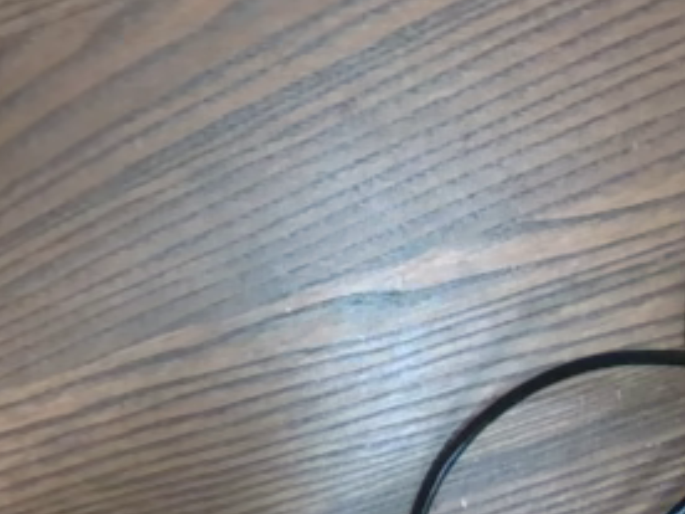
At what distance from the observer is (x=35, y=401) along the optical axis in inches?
10.35

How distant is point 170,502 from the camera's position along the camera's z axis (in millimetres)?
260

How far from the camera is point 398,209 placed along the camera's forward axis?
286 millimetres

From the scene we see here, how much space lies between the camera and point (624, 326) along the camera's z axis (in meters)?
0.283

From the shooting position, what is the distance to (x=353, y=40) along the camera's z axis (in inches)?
11.67

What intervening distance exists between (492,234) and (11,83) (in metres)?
0.177

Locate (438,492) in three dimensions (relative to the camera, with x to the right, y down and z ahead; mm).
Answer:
(32, 79, 267)

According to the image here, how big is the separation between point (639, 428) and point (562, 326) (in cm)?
4.3

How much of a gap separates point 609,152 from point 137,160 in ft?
0.543

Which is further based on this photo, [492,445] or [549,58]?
[549,58]

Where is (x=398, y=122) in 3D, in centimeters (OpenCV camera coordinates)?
(1.9, -4.6, 29.2)

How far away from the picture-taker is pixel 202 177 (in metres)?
0.283

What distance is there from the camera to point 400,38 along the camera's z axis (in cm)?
29.8

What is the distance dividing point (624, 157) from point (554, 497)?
12.1cm

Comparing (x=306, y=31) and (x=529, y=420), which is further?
(x=306, y=31)

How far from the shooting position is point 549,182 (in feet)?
0.956

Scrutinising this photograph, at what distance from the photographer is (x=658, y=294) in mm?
286

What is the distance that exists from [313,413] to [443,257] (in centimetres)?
7.0

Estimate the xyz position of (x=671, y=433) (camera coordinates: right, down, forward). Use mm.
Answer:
(111, 60, 277)

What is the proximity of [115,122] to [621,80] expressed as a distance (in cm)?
18.0

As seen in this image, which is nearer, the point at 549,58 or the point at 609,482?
the point at 609,482
